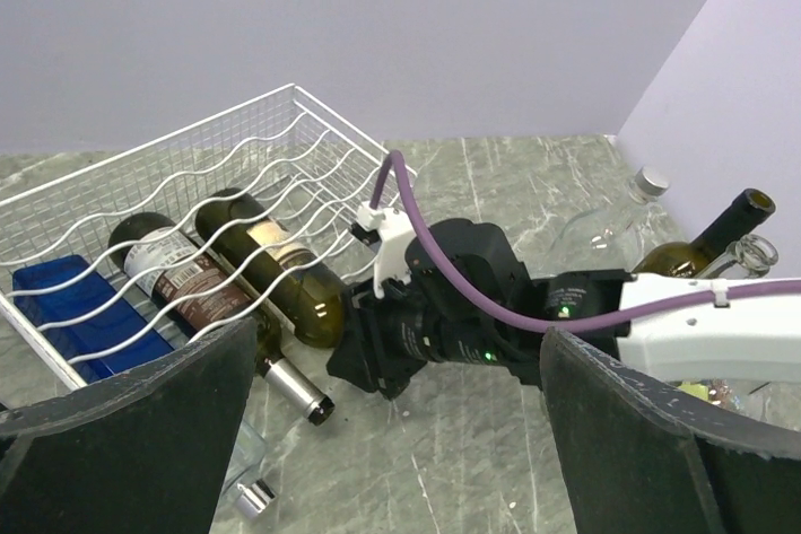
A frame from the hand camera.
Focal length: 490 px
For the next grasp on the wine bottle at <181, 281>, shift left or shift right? left
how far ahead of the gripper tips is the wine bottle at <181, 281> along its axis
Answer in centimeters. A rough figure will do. about 21 cm
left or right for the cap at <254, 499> left
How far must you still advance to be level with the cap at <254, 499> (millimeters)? about 24 mm
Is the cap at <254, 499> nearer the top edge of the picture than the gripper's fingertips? no
